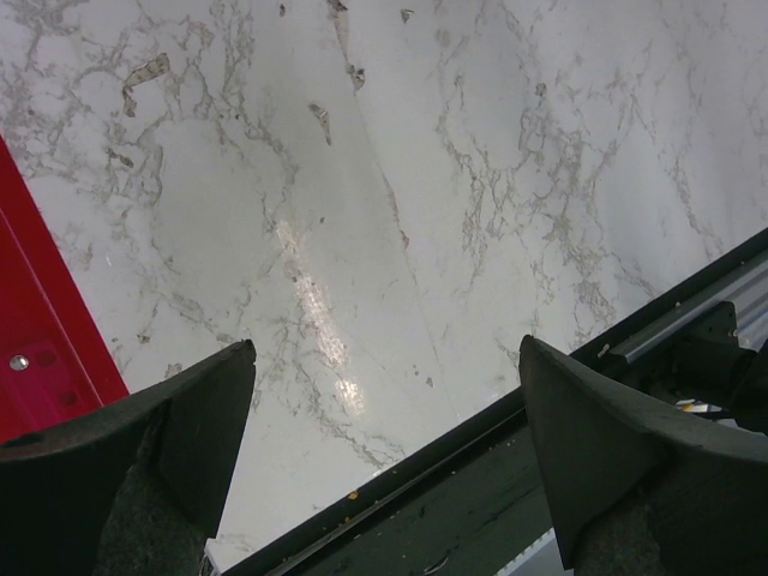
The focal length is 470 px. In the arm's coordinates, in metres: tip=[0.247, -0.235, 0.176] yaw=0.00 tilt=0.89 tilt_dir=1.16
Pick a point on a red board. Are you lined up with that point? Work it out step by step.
Red board: at (60, 375)
Spot straight below the gripper: (271, 299)
Gap right in the image ~ -0.112 m
Gap up in the image ~ -0.032 m
Image right, in the arm's axes = (cos(yaw), sin(yaw)) = (cos(0.00), sin(0.00)) = (1.000, 0.000)
Image up, in the arm's axes = (-sin(yaw), cos(yaw)) = (0.000, 1.000)
Move = gap right * image right + gap up * image up = -0.112 * (1.000, 0.000) + (-0.032) * (0.000, 1.000) = (-0.112, -0.032) m
Goal = tip + move = (0.247, -0.235) + (-0.112, -0.032) = (0.135, -0.267) m
Length of the move = sqrt((-0.112)**2 + (-0.032)**2) = 0.116 m
Lined up (within 0.02 m)? 0.116 >= 0.02, so no
